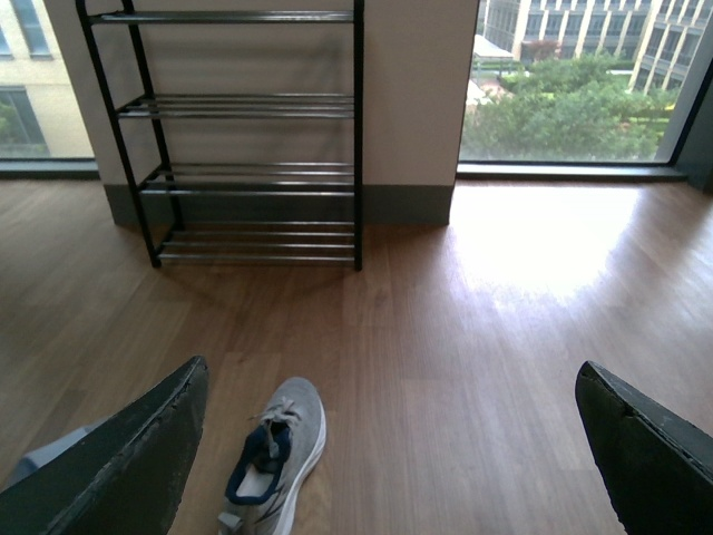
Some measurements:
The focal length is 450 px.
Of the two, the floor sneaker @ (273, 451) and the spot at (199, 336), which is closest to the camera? That's the floor sneaker @ (273, 451).
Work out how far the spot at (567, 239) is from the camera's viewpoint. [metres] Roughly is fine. About 1.20 metres from the camera.
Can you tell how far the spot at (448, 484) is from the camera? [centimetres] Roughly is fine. 61 centimetres.
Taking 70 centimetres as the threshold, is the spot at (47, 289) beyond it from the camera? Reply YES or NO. YES
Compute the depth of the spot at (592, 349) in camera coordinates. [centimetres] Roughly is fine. The camera is 83 centimetres from the spot at (592, 349).
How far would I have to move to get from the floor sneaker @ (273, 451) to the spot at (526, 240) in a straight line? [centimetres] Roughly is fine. I get 90 centimetres.
